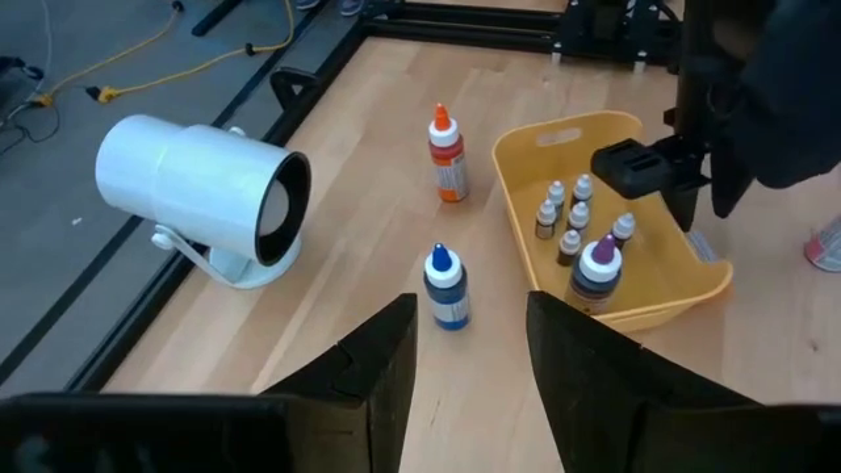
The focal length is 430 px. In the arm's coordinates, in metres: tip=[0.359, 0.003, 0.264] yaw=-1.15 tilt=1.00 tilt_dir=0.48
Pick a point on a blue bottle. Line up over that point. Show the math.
Blue bottle: pixel (447, 285)
Going straight down, the gripper lands: below the image
Offset right in the image ~ -0.010 m
Offset up in the image ~ 0.119 m
Image right, in the arm's axes = (cos(yaw), sin(yaw)) = (cos(-1.15), sin(-1.15)) = (0.408, -0.913)
Image up, in the arm's axes = (-sin(yaw), cos(yaw)) = (0.913, 0.408)
Move = offset right * image right + offset up * image up = -0.010 * (0.408, -0.913) + 0.119 * (0.913, 0.408) = (0.105, 0.058) m
Goal = tip + move = (0.359, 0.003) + (0.105, 0.058) = (0.464, 0.061) m
Length of the move = sqrt(0.105**2 + 0.058**2) = 0.120 m
Lined up before moving (within 0.02 m)? 0.120 >= 0.02, so no
